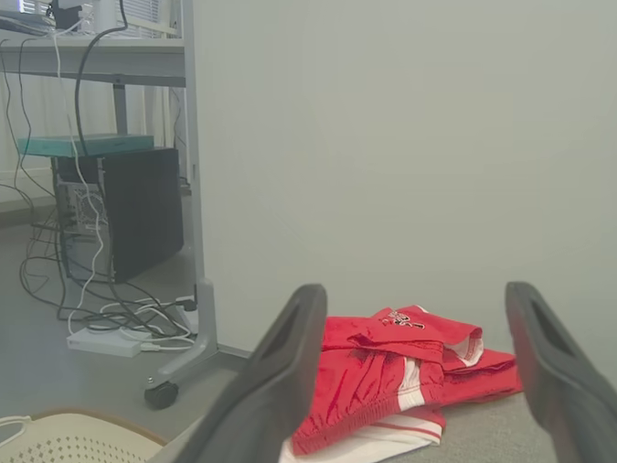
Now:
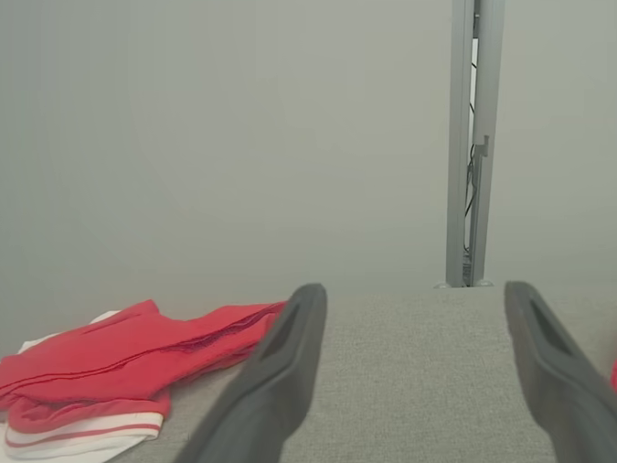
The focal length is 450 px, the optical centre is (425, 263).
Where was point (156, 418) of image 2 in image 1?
[437, 429]
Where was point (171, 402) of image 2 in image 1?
[445, 419]
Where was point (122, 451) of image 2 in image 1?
[414, 448]
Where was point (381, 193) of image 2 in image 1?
[601, 269]
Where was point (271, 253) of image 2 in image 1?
[483, 302]
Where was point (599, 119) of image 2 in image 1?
out of view
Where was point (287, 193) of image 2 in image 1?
[511, 253]
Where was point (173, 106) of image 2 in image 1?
[435, 166]
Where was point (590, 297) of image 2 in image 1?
out of view
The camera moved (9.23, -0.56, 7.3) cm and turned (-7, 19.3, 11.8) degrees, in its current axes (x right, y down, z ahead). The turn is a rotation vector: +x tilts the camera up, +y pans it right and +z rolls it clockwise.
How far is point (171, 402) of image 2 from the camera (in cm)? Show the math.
Match in image 1: (445, 419)
Lens distortion: small
Corrected for the turn = (445, 419) rotated by (7, -19.3, -11.8) degrees = (319, 372)
Shift in x = 319 - 171 = 148 px
Pixels from centre = 319 - 425 = -106 px
Depth = (focal length × move right - pixels from centre × move ahead) / shift = (450 × 9.23 - (-106) × 7.3) / 148 = (4153.5 - (-773.8)) / 148 = 4927.3 / 148 = 33.3 cm
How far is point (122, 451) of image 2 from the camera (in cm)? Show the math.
Match in image 1: (414, 448)
Lens distortion: too large to triangulate
Depth by eye ≈ 28.2 cm
